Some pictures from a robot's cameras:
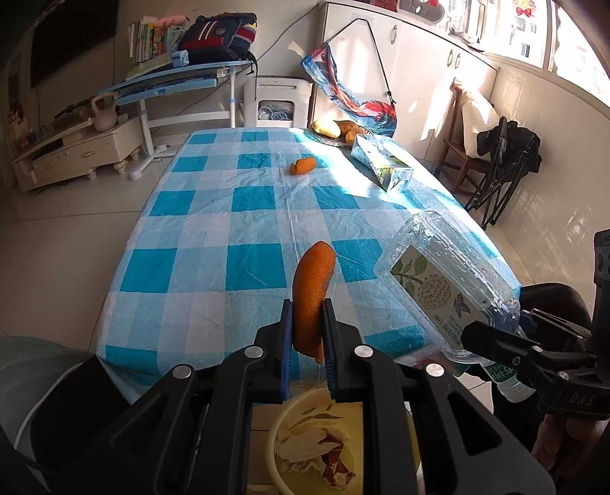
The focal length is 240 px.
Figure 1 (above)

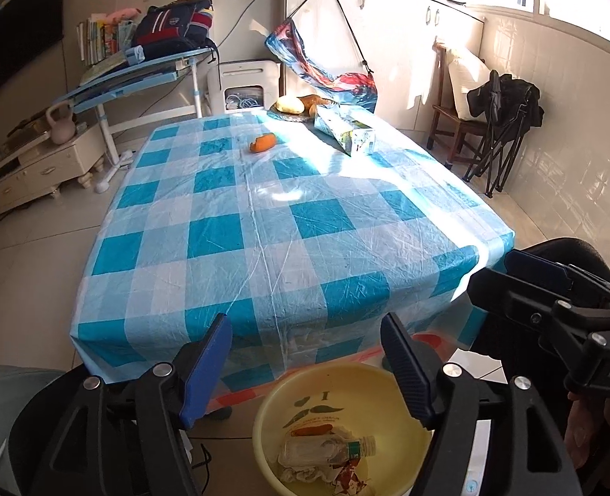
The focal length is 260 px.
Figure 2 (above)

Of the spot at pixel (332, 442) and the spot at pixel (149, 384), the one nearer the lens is the spot at pixel (149, 384).
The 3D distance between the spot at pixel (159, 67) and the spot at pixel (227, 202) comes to 39.9 inches.
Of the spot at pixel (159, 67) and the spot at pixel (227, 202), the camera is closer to the spot at pixel (227, 202).
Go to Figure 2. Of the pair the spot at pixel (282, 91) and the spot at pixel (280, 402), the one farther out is the spot at pixel (282, 91).
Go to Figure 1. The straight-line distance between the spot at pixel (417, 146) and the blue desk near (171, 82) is 57.1 inches.
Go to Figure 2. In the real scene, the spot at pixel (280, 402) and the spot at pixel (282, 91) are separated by 52.5 inches, point to point.
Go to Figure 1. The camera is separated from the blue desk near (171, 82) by 29.8 inches.
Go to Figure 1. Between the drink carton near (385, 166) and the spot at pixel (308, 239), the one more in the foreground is the spot at pixel (308, 239).
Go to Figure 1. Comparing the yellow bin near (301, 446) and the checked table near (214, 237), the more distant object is the yellow bin.
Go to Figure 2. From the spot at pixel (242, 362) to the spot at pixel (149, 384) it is 7.0 inches.
